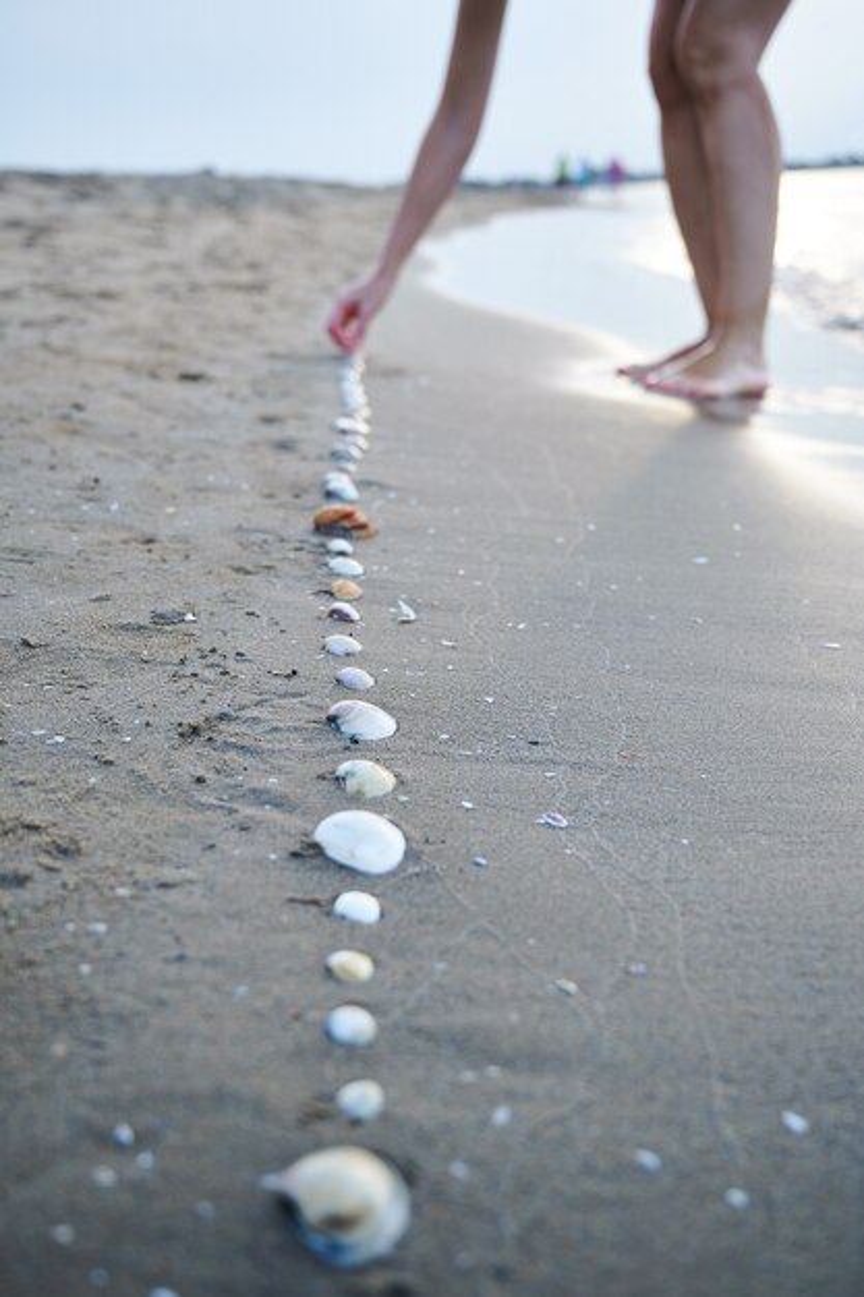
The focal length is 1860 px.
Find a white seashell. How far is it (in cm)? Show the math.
Pixel: (347, 1204)
Endpoints: (286, 1169), (400, 1237)
Apparent span = √((400 - 286)² + (1237 - 1169)²) = 133 px
Real span ≈ 6.0 cm
Distance = focal length · real span / apparent span = 1860 · 6.0 / 133 = 83.9 cm
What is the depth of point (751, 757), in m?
1.051
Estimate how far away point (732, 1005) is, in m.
0.912
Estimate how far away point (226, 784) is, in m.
1.003
